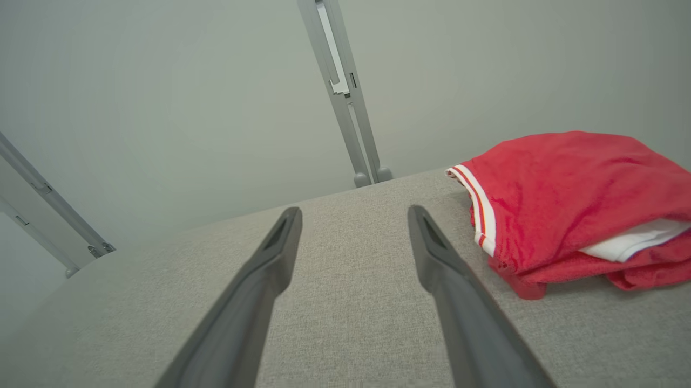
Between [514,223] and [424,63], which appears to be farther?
[424,63]

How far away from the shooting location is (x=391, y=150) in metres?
0.726

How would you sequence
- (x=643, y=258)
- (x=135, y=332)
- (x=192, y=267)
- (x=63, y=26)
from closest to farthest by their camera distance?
(x=643, y=258)
(x=135, y=332)
(x=192, y=267)
(x=63, y=26)

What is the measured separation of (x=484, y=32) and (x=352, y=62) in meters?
0.288

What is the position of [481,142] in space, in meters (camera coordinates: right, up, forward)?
(0.355, 0.130, 0.693)

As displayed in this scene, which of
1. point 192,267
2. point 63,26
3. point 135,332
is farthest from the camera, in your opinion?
point 63,26

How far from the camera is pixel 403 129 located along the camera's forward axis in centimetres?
69.0

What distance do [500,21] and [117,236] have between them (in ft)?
4.360

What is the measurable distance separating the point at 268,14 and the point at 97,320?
625mm

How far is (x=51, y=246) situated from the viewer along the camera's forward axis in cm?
81.5

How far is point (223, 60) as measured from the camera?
2.032 ft

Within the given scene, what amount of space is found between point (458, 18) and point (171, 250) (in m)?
0.719

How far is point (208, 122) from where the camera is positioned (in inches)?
27.76

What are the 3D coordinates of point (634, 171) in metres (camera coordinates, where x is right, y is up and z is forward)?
(0.245, 0.017, 0.216)

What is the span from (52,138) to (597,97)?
1465mm

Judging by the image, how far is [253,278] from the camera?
0.251 feet

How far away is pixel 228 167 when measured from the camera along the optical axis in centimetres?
77.4

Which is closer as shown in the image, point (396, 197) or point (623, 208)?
point (623, 208)

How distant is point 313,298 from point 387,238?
0.107 metres

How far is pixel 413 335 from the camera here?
0.215 meters

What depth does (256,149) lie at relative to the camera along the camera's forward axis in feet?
2.426

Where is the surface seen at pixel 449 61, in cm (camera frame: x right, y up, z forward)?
(23.4, 29.5, 59.6)

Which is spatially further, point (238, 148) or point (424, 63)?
point (238, 148)
